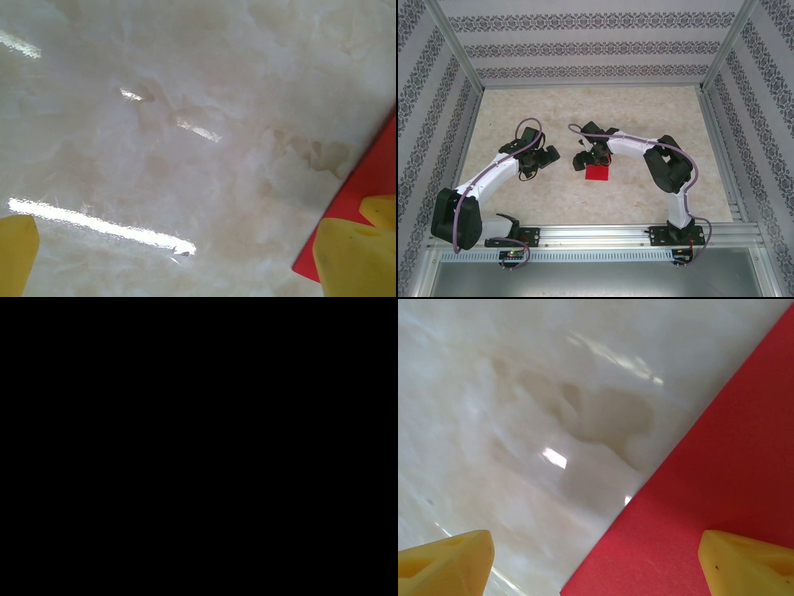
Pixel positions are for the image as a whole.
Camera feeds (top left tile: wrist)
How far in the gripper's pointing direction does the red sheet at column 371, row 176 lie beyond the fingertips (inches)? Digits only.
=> 4.5
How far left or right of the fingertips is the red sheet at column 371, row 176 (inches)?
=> right 6.2
